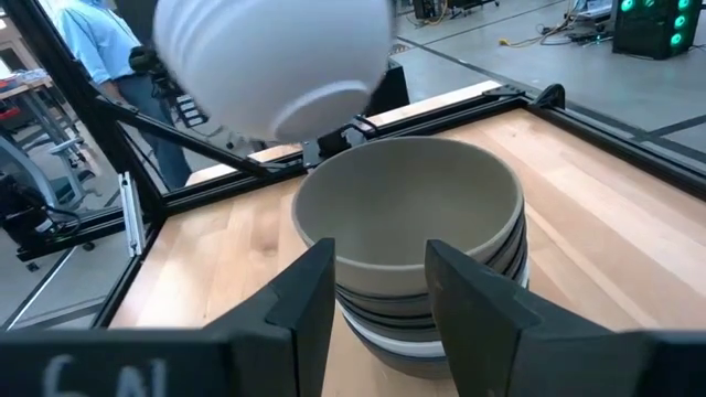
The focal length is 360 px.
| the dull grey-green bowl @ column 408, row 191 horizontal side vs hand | right |
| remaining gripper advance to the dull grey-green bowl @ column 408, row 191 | 20.0 cm |
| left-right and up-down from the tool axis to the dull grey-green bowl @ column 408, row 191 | right 3.7 cm and down 5.0 cm |
